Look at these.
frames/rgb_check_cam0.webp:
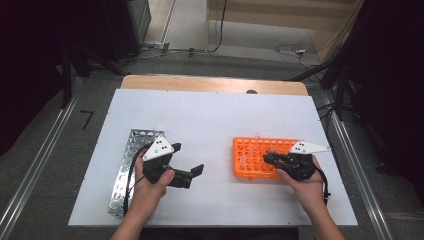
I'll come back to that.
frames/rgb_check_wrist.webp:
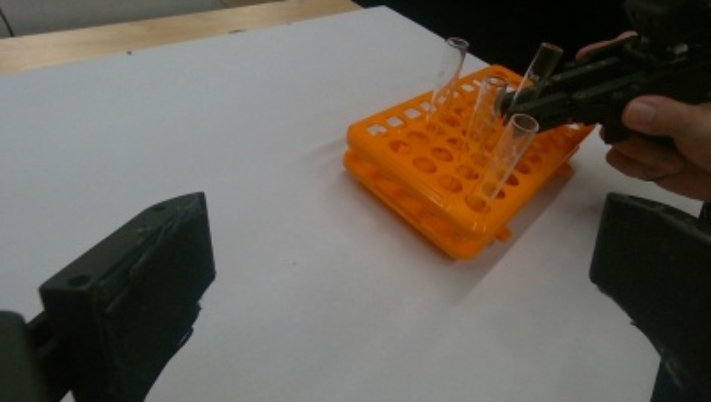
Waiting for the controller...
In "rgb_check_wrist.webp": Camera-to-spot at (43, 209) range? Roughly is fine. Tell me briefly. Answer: 239 millimetres from the camera.
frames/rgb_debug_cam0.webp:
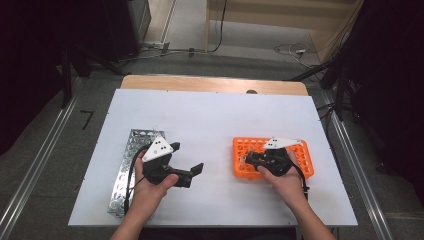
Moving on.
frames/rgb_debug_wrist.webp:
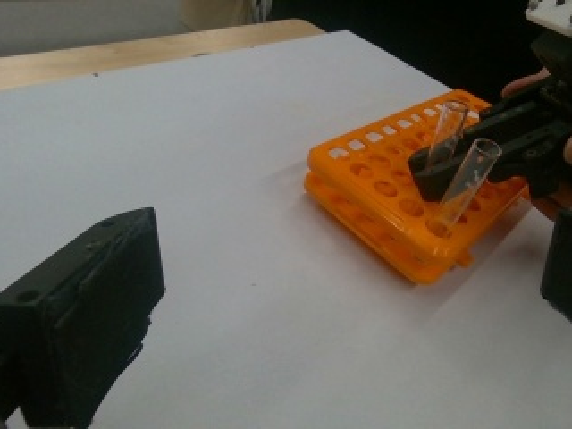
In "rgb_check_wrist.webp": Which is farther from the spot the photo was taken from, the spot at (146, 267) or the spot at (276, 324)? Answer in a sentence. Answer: The spot at (276, 324) is the farther one.
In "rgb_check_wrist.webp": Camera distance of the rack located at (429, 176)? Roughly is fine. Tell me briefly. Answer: Around 260 millimetres.
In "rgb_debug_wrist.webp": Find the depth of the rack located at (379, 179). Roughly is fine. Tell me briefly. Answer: About 272 millimetres.
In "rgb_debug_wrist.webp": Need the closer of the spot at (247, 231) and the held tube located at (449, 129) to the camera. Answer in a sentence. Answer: It's the held tube located at (449, 129).
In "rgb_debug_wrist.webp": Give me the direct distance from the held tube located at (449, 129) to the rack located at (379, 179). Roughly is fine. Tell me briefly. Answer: Around 58 millimetres, point to point.
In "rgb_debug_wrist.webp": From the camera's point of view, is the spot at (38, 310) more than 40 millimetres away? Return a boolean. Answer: true
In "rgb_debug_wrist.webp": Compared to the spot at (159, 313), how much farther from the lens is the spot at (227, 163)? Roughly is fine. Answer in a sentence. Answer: Depth difference is 105 millimetres.
